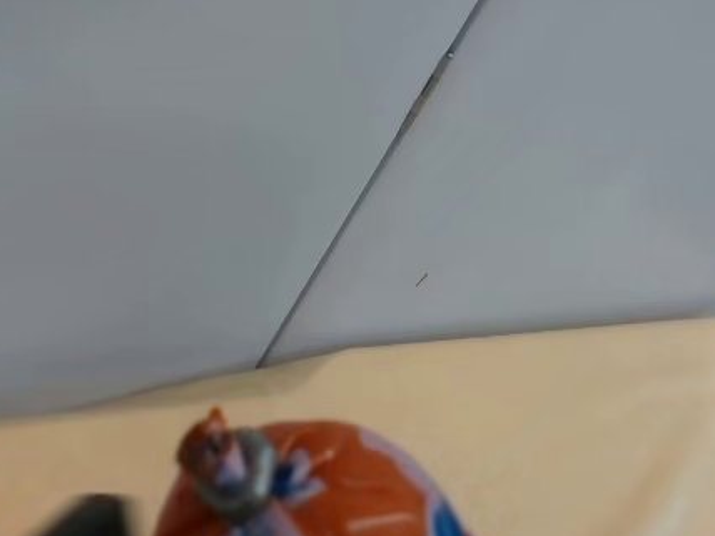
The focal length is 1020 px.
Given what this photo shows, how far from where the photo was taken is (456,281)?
613 millimetres

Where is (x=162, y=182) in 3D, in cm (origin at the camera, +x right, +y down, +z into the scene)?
(-8.0, -3.5, 43.3)

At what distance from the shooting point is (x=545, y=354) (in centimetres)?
68.5

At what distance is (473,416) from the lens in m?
0.61

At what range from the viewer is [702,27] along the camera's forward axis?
50.3cm

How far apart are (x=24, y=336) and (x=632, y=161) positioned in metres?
0.34

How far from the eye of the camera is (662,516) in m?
0.62

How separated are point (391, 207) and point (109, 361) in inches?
6.41

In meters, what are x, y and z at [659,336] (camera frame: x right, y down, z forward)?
(0.228, 0.052, 0.757)

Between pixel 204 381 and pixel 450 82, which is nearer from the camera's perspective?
pixel 450 82

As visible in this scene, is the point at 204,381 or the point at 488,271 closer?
the point at 204,381

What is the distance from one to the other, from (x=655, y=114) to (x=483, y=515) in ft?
0.79

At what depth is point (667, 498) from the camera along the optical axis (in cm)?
63.6

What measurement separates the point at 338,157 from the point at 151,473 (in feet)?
0.58

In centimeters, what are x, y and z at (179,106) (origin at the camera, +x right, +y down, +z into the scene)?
(-6.8, -6.2, 40.1)

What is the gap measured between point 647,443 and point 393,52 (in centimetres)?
36.4

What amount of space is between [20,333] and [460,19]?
0.24 metres

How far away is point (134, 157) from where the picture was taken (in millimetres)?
414

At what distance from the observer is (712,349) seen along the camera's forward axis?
0.78 m

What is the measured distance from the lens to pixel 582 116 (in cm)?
52.3

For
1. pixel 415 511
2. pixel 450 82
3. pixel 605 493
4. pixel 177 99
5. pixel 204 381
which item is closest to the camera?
pixel 415 511

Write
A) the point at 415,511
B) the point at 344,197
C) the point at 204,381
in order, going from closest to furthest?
1. the point at 415,511
2. the point at 344,197
3. the point at 204,381

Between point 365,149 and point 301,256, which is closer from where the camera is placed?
point 365,149
